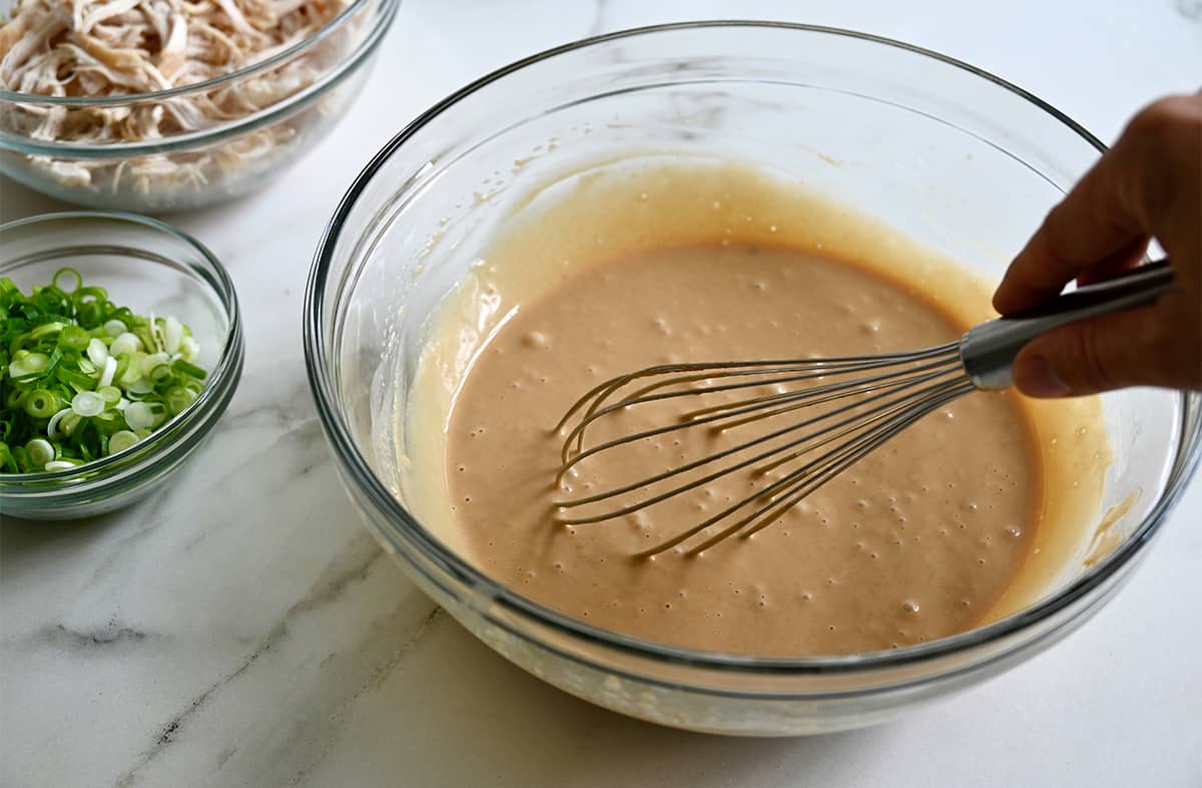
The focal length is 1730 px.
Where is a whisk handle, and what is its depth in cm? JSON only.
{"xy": [1057, 313], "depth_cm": 42.9}
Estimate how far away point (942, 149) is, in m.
0.601
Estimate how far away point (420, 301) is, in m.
0.593
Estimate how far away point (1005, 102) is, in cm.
56.6
